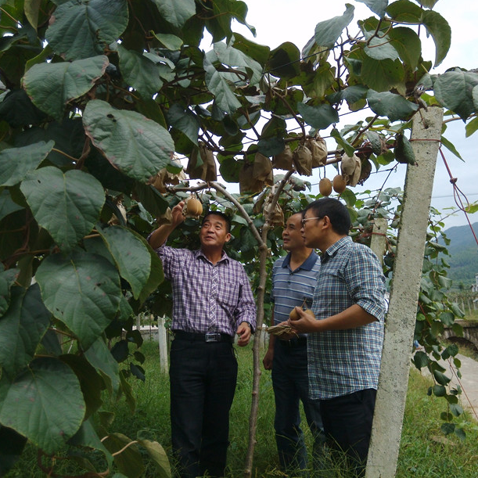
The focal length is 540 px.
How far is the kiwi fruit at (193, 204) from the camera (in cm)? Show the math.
Endpoints: (193, 194), (193, 217)
Physical span ≈ 9.4 cm
Span in pixels = 217 - 194 = 23 px
Depth = focal length · physical span / span in pixels = 540 · 9.4 / 23 = 220.7 cm
